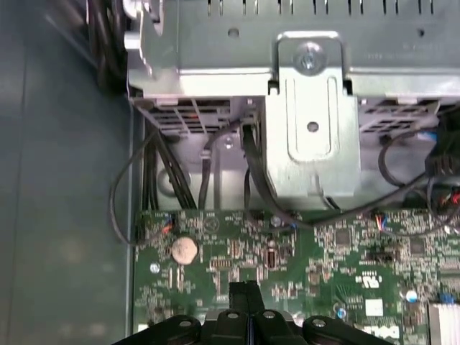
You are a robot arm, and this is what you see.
Operator: Farther one, the metal drive cage or the coin battery?
Robot: That's the coin battery.
Operator: open gripper how much for the coin battery, in centimeters?
Robot: Around 1.9 cm, I'd say.
